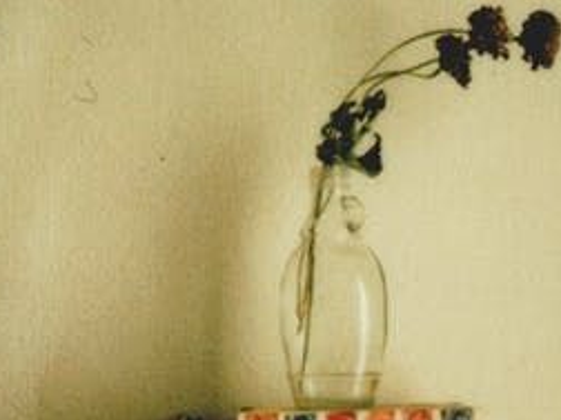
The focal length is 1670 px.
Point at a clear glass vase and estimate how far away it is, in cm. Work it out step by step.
Position in the image: (335, 301)
Edge pixels: (332, 407), (335, 167)
Span in pixels = sqrt((335 - 332)**2 + (407 - 167)**2) = 240 px
Real span ~ 18.3 cm
Depth = focal length * real span / span in pixels = 1670 * 18.3 / 240 = 127.3 cm
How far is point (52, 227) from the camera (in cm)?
131.4
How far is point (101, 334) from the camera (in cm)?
132.3
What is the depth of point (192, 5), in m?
1.307
